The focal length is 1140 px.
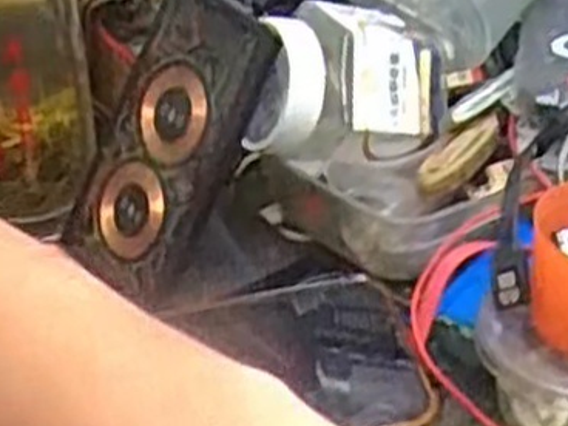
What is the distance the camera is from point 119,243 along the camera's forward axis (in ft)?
1.526

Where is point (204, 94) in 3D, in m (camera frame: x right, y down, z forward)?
(-0.031, -0.046, 0.451)

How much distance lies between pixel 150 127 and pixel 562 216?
16.8cm

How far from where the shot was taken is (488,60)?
51.6cm

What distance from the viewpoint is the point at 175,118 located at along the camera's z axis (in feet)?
1.501

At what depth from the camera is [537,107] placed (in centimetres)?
46.7

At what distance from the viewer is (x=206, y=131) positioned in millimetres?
439

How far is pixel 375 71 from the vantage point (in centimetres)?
46.0

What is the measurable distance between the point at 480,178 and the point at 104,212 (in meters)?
0.161

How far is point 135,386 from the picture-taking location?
27.1 cm

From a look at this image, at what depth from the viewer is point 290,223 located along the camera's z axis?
52.3 centimetres

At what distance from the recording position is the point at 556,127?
47.0 centimetres

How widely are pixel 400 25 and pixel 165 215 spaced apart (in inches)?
5.03

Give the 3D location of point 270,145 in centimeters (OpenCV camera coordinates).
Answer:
(-0.5, -2.7, 46.6)

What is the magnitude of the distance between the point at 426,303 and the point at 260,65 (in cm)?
10.8

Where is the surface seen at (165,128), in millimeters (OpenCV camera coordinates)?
(-47, -34, 465)
